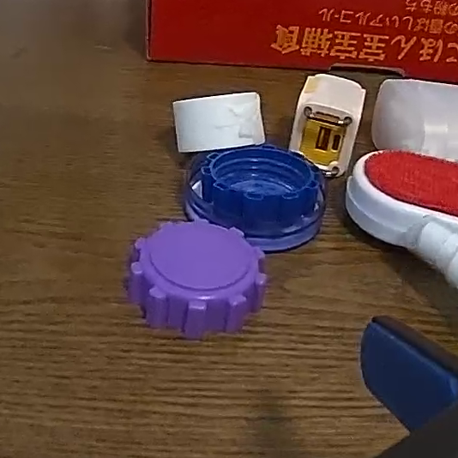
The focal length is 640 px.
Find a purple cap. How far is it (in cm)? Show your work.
Pixel: (197, 279)
Edges: (130, 262), (263, 297)
Size in the image = √((263 − 130)² + (297 − 262)²) = 138 px
True size ≈ 5.2 cm
Depth = focal length × true size / size in the image = 640 × 5.2 / 138 = 24.1 cm
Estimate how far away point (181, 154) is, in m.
0.34
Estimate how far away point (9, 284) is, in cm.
24.8
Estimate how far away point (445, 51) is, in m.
0.44
